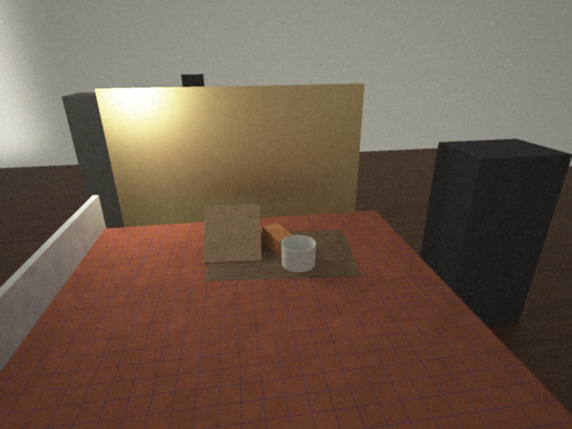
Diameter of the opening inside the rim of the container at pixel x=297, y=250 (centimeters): 9.9 centimeters
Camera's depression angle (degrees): 24°
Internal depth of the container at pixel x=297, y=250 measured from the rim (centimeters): 6.7 centimeters
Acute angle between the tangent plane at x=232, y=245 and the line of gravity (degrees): 48°
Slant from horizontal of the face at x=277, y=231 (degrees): 0°
